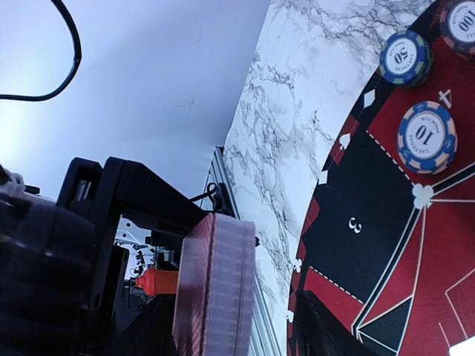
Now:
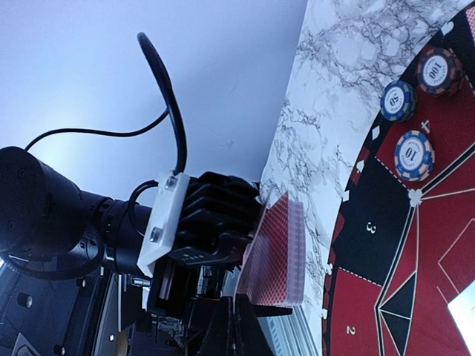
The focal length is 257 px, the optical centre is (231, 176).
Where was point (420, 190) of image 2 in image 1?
[431, 187]
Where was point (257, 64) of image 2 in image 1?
[225, 13]
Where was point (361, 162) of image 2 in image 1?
[347, 135]
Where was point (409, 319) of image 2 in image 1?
[395, 352]
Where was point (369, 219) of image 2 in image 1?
[354, 213]
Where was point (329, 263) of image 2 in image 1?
[297, 258]
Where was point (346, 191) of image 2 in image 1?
[324, 172]
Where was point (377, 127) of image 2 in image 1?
[371, 92]
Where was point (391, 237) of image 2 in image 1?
[382, 244]
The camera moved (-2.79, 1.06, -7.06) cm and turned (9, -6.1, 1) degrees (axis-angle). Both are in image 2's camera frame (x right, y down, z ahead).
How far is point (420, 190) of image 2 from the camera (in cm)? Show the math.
Match in image 1: (431, 187)
Lens distortion: too large to triangulate
Estimated depth ~ 17.6 cm
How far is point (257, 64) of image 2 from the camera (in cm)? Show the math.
Match in image 1: (225, 13)
Lens distortion: too large to triangulate
Estimated depth ~ 53.8 cm
